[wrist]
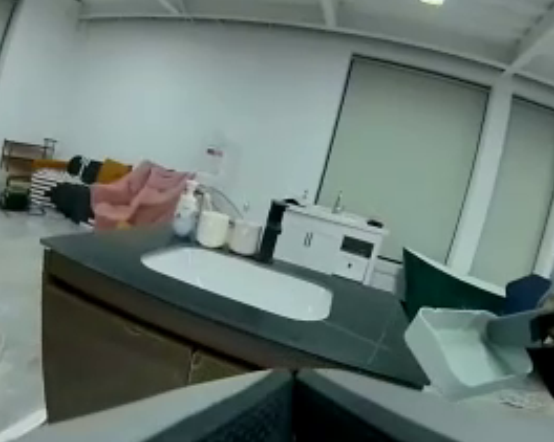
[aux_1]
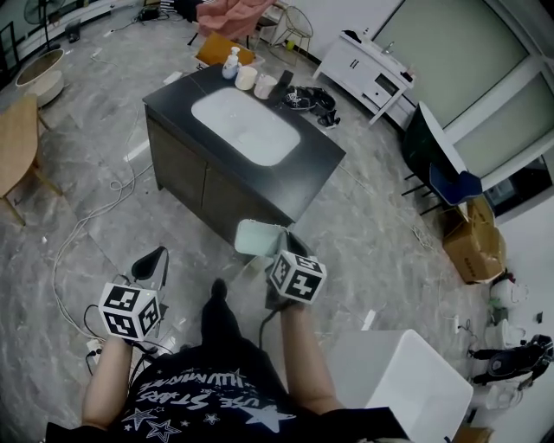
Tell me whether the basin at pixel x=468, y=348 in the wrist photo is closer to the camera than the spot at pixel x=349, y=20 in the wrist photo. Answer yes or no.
Yes.
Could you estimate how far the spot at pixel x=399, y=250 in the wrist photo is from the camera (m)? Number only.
3.37
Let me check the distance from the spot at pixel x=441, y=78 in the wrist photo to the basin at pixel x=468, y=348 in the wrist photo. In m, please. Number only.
3.76
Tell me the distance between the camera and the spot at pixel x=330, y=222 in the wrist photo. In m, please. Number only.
2.88
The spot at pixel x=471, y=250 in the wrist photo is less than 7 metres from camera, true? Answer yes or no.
Yes.
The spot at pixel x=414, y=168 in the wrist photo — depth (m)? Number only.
3.28
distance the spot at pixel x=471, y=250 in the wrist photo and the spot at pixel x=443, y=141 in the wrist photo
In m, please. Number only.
1.24
